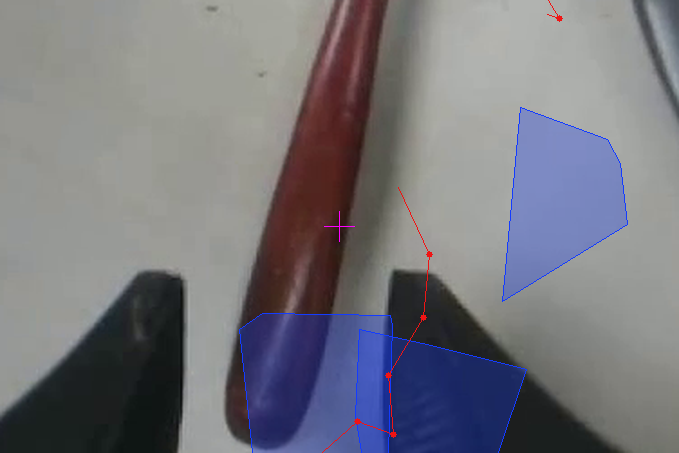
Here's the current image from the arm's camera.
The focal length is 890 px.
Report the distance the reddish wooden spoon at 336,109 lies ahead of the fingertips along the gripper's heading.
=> That'd be 3.0 cm.
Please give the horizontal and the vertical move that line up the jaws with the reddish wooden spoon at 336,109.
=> I'd say 0.8 cm right and 2.1 cm up.
